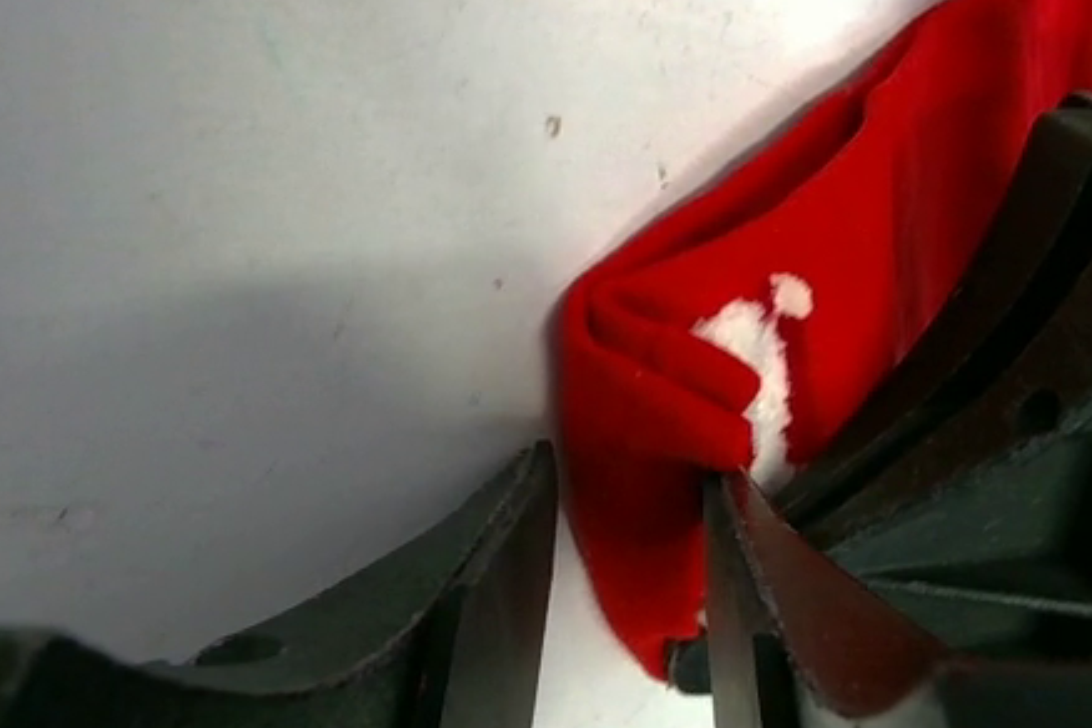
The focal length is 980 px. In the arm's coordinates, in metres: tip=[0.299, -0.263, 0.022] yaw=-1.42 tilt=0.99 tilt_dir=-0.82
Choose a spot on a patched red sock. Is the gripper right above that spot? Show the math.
Patched red sock: pixel (726, 340)
Going straight down, the gripper lands at: (625, 473)
Offset right in the image ≈ 0.025 m
Offset up in the image ≈ 0.015 m
Image right, in the arm's axes = (cos(yaw), sin(yaw)) = (cos(-1.42), sin(-1.42)) = (0.150, -0.989)
Image up, in the arm's axes = (-sin(yaw), cos(yaw)) = (0.989, 0.150)
Move = offset right × image right + offset up × image up = 0.025 × (0.150, -0.989) + 0.015 × (0.989, 0.150) = (0.019, -0.022) m
Target = tip + move = (0.299, -0.263) + (0.019, -0.022) = (0.318, -0.285) m
Length of the move = √(0.019² + (-0.022)²) = 0.029 m
Lined up (within 0.02 m)? 0.029 ≥ 0.02, so no
